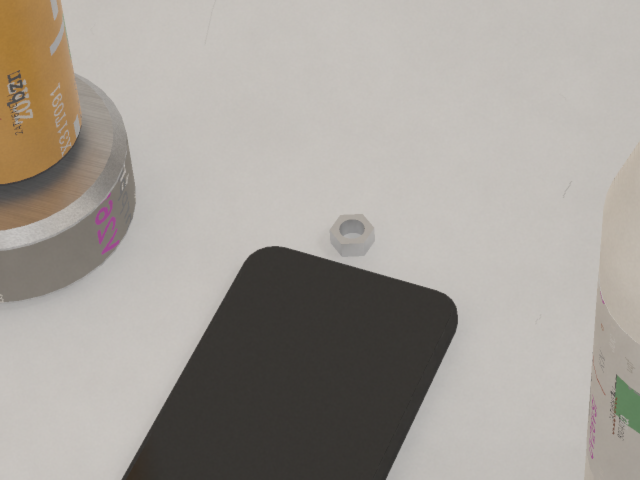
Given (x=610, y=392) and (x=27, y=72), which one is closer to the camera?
(x=610, y=392)

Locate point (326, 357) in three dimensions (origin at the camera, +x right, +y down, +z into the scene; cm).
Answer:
(0.2, 3.7, 69.9)

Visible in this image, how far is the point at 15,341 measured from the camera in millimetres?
720

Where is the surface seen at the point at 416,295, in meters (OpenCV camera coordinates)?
(0.031, 0.018, 0.714)

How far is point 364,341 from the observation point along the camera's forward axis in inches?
27.67

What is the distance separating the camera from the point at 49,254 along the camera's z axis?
0.714m

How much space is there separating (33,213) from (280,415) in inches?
4.06

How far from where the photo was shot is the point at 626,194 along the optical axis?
21.53 inches

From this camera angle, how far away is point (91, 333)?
721 millimetres

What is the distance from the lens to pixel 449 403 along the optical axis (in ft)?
2.282

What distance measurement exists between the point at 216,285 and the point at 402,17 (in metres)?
0.140

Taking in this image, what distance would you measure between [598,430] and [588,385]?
0.293 ft

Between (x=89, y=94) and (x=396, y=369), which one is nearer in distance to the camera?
(x=396, y=369)

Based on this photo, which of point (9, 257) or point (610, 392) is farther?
point (9, 257)

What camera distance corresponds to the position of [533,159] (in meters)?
0.762

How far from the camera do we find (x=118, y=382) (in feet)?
2.320

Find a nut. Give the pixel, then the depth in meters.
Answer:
(348,227), 0.741 meters
